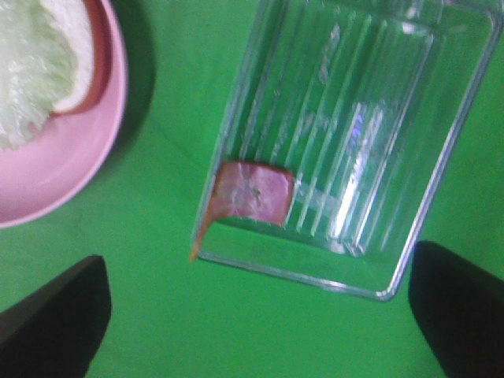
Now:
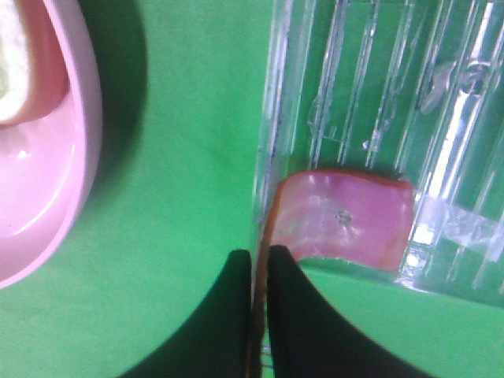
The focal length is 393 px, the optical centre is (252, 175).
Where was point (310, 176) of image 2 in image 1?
[239, 164]
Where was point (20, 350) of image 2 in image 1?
out of view
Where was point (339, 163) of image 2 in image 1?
[256, 160]
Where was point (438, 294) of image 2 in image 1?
[305, 247]
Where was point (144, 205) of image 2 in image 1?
[130, 180]
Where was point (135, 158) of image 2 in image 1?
[131, 147]
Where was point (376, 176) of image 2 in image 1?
[275, 168]
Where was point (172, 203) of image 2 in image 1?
[150, 179]
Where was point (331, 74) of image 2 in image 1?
[255, 111]
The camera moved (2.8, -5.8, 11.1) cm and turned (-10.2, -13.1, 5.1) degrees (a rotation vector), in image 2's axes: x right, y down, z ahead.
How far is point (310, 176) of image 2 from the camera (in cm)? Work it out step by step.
Match in image 1: (239, 164)
Lens distortion: small
With the camera's turn undone = (239, 164) rotated by (10.2, 13.1, -5.1) degrees = (326, 89)
Disparity in y = 89 - 176 = -87 px
Pixels from centre = 89 - 175 = -86 px
Depth = (focal length × move down - pixels from centre × move ahead) / disparity = (393 × (-5.8) - (-86) × 11.1) / (-87) = (-2279.4 - (-954.6)) / (-87) = -1324.8 / (-87) = 15.2 cm
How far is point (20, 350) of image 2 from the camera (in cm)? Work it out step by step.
Match in image 1: out of view, so can't triangulate
Estimated depth ≈ 24.8 cm
